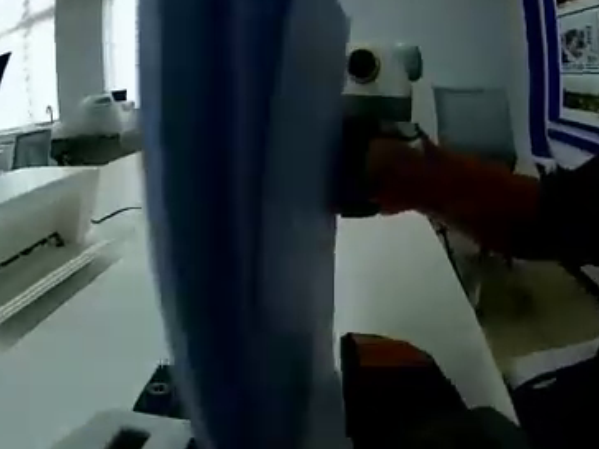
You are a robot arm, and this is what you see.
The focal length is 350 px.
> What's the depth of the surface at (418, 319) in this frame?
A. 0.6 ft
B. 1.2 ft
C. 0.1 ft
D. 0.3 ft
B
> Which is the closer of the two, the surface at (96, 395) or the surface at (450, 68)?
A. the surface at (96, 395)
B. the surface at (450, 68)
A
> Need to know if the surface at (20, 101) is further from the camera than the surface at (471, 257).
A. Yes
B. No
A
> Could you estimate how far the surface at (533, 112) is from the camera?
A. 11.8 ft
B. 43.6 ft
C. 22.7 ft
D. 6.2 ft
D
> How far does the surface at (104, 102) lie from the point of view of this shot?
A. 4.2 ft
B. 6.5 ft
B
